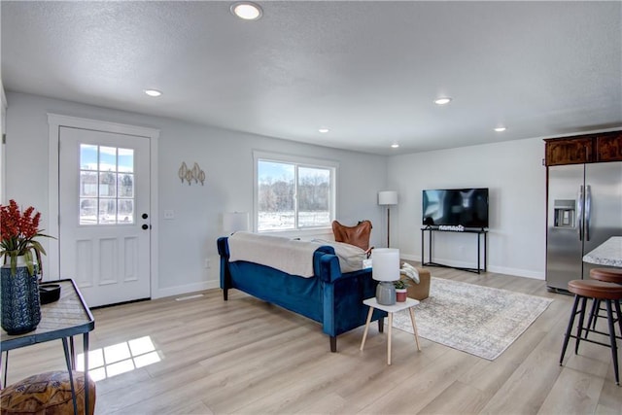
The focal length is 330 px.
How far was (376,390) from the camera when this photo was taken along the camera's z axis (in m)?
2.24

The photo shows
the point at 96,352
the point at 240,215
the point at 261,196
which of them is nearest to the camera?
the point at 96,352

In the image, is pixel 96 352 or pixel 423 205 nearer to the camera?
pixel 96 352

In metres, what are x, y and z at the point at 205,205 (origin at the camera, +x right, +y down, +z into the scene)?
(-1.53, -0.03, 4.77)

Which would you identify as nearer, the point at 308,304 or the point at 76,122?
the point at 308,304

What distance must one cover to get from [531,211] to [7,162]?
7194 millimetres

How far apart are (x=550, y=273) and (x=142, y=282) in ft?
18.7

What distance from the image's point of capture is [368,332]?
3236 mm

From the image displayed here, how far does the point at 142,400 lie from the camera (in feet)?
6.95

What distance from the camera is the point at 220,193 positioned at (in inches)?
194

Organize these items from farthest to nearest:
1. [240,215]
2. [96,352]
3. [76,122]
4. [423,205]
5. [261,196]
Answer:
[423,205] → [261,196] → [240,215] → [76,122] → [96,352]

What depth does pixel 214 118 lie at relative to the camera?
429 centimetres

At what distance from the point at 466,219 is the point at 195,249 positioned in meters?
4.82

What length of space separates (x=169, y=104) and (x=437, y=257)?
572 centimetres

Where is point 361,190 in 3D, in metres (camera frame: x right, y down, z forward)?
(1.09, -0.36, 7.14)

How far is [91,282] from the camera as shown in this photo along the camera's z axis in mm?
3855

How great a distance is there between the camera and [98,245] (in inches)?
154

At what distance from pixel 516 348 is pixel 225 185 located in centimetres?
406

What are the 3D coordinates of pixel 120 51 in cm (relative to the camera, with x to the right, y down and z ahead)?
(-140, -115, 242)

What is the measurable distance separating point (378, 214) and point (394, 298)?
4991 millimetres

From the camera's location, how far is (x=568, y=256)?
4656mm

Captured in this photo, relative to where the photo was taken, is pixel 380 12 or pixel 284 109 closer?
pixel 380 12

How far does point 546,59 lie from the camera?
99.3 inches
